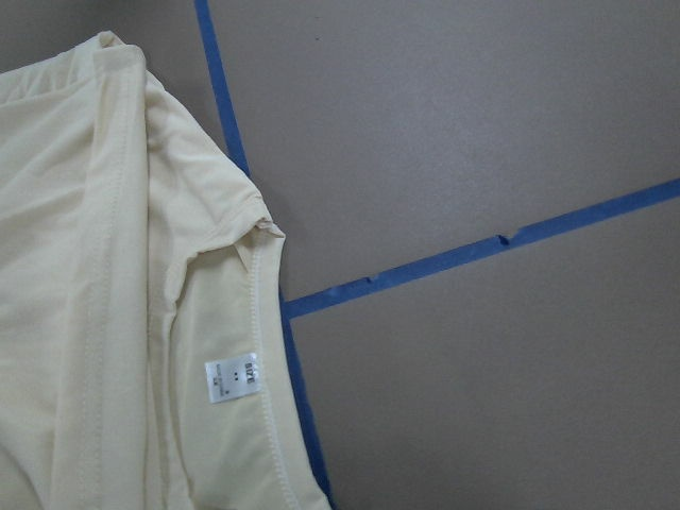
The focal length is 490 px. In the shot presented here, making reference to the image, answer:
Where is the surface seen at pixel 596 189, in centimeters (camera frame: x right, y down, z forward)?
(14.0, -3.5, 26.9)

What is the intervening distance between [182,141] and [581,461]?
285 millimetres

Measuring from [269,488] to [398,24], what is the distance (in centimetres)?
29.7

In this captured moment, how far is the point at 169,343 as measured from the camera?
0.869 ft

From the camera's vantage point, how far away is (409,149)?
0.296 meters

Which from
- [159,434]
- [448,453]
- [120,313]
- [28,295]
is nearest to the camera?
[448,453]

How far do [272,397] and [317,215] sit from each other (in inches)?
4.15

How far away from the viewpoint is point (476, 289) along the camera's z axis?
10.01 inches

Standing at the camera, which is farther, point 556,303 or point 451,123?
point 451,123

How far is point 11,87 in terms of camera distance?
34.9 centimetres

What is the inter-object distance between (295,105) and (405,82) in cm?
7.3

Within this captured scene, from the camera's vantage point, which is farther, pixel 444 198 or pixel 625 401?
pixel 444 198

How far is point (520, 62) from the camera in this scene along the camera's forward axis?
12.26 inches

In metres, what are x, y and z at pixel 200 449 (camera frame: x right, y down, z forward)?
(-0.067, 0.094, 0.235)

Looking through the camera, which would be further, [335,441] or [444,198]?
[444,198]

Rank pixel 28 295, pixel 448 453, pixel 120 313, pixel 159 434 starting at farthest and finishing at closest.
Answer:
pixel 28 295 → pixel 120 313 → pixel 159 434 → pixel 448 453

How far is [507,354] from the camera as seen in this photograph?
0.239 meters

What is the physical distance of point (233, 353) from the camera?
0.255 m

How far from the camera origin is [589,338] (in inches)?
9.38

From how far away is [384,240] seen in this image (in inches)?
10.75

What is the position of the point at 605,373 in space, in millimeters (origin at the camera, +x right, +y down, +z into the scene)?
(124, 57, 231)

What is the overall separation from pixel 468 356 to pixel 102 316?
0.196 metres

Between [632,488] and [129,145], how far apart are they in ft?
1.074
